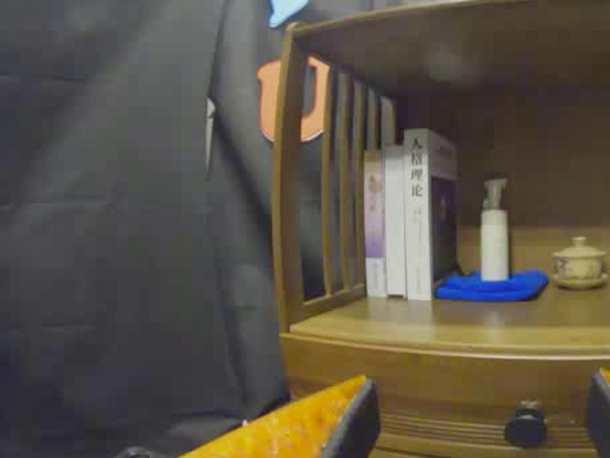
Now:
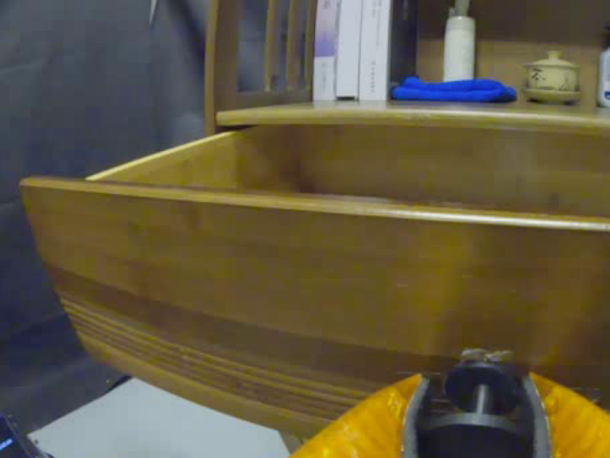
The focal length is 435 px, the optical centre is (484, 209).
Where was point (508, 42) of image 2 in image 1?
[538, 228]
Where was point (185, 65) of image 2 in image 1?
[241, 215]
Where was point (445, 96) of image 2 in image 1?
[483, 296]
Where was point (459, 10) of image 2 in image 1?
[492, 202]
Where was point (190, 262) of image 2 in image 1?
out of view
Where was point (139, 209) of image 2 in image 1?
hidden
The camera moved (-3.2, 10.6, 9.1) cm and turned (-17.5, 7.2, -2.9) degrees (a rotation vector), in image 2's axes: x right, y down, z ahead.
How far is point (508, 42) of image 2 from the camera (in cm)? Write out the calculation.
Same point in image 1: (538, 228)
Lens distortion: too large to triangulate
Depth ≈ 61.6 cm
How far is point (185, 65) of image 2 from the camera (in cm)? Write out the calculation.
Same point in image 1: (241, 215)
Lens distortion: too large to triangulate
Depth ≈ 88.7 cm
